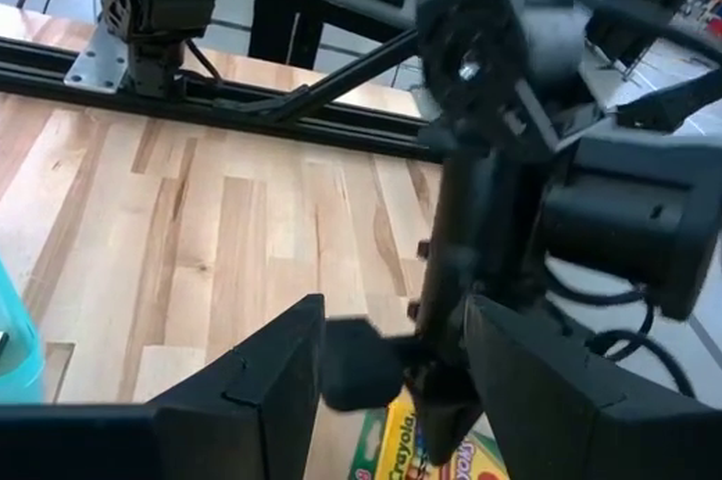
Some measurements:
1. Determine if the end effector, advanced 0.32 m along its pointing direction, would still be short of the Crayola crayon box @ (389,443). Write 1 for yes and 0 for no.
0
2. I'm the arm. In my wrist camera, how far is the Crayola crayon box @ (389,443) above or below where I'm pointing (m)?
That's 0.191 m down, gripper frame.
